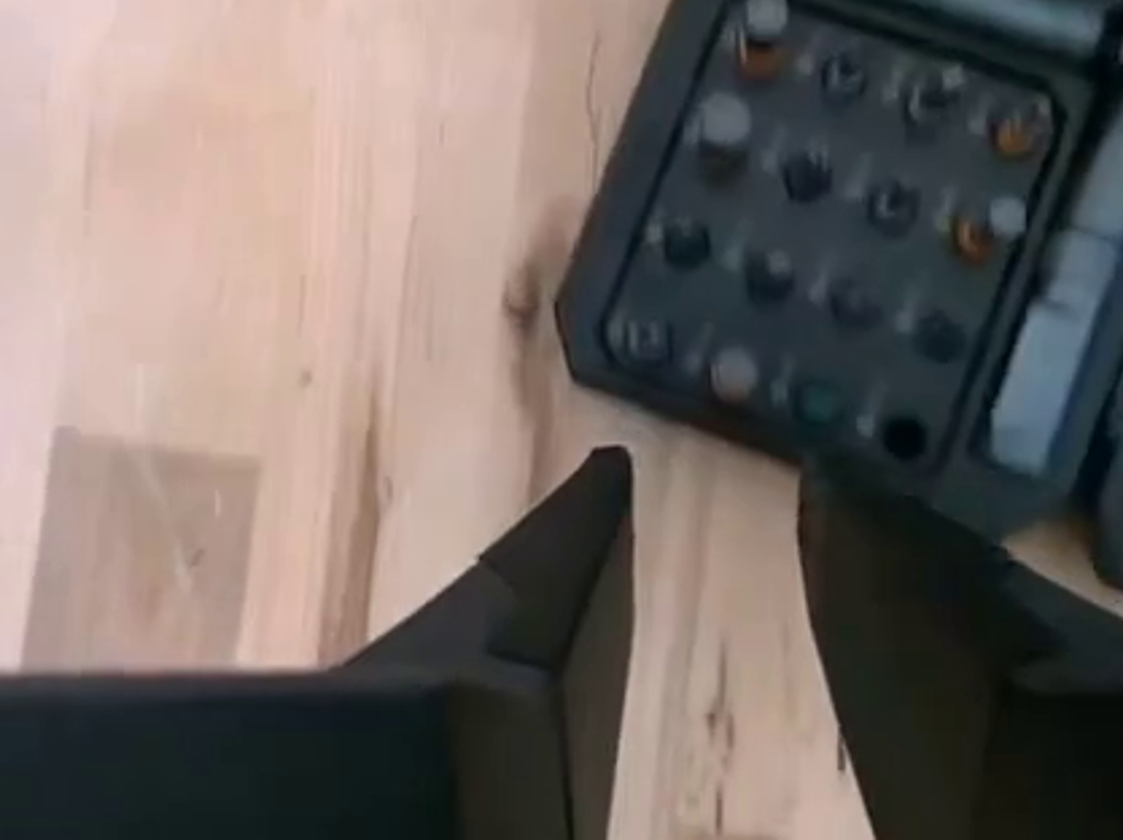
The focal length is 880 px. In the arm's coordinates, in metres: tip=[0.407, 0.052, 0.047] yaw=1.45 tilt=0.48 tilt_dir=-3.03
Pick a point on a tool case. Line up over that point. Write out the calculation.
Tool case: pixel (1046, 232)
Going straight down, the gripper lands at: (727, 488)
Gap right in the image: about 0.054 m
Gap up in the image: about 0.044 m
Image right, in the arm's axes = (cos(yaw), sin(yaw)) = (cos(1.45), sin(1.45)) = (0.121, 0.993)
Image up, in the arm's axes = (-sin(yaw), cos(yaw)) = (-0.993, 0.121)
Move = gap right * image right + gap up * image up = 0.054 * (0.121, 0.993) + 0.044 * (-0.993, 0.121) = (-0.037, 0.059) m
Goal = tip + move = (0.407, 0.052) + (-0.037, 0.059) = (0.370, 0.111) m
Length of the move = sqrt((-0.037)^2 + 0.059^2) = 0.070 m
Lined up before the move (within 0.02 m)? 0.070 >= 0.02, so no
